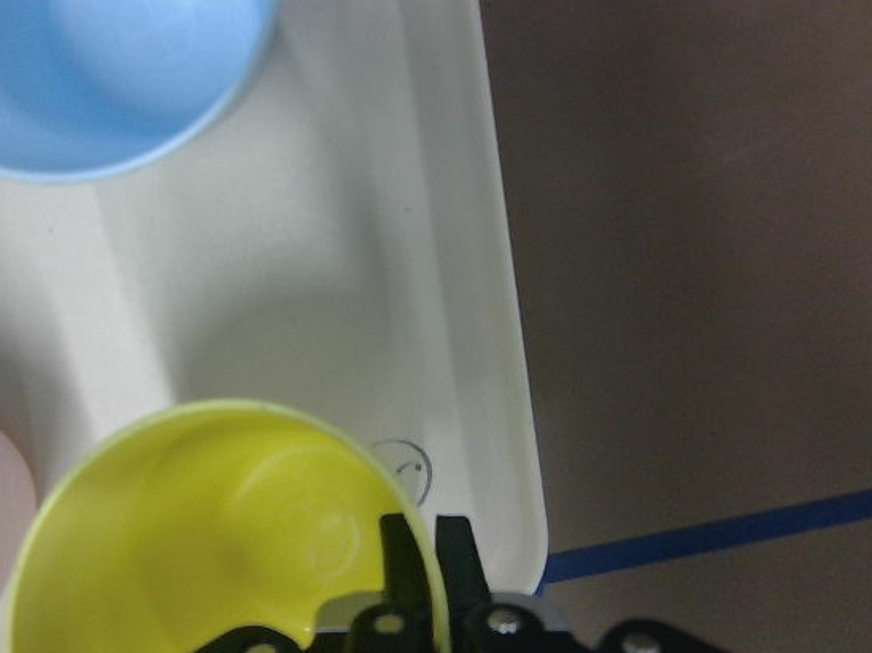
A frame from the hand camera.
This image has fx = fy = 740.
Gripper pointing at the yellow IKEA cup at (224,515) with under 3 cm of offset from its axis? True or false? false
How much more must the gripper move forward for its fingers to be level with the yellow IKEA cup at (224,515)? approximately 4 cm
